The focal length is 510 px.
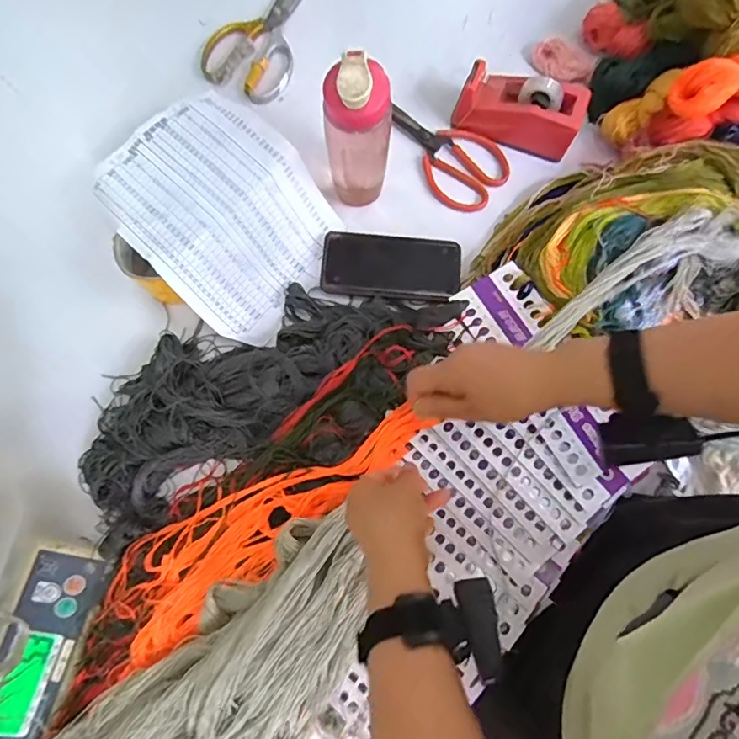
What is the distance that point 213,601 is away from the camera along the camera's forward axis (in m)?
0.498

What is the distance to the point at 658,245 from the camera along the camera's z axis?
21.22 inches

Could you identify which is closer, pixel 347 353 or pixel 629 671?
pixel 629 671

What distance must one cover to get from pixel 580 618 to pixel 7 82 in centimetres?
95.0

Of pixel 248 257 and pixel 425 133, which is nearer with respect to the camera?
pixel 248 257

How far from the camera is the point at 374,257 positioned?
0.623 metres

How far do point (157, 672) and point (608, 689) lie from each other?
414mm

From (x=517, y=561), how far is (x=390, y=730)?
0.754 ft

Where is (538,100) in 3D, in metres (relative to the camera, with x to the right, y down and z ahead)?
(0.205, -0.326, 0.620)

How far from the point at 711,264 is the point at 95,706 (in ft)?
2.530

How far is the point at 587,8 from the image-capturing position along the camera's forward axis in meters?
0.706

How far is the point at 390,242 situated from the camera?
2.069ft

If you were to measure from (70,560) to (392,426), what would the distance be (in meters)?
0.358

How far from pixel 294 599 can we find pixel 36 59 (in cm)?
79.3

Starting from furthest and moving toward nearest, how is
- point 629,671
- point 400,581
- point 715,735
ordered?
point 400,581 → point 629,671 → point 715,735

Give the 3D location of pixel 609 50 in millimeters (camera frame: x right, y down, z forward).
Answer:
(329, -436, 700)

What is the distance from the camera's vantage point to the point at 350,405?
22.18 inches

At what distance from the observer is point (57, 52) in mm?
728

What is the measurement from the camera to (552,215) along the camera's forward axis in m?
0.609

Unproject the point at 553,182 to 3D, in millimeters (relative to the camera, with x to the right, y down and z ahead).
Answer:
(235, -240, 655)

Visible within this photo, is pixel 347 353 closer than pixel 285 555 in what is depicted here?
No

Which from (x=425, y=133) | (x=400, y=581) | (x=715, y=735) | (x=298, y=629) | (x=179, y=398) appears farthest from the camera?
(x=425, y=133)

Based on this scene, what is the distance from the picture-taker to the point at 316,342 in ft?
1.924
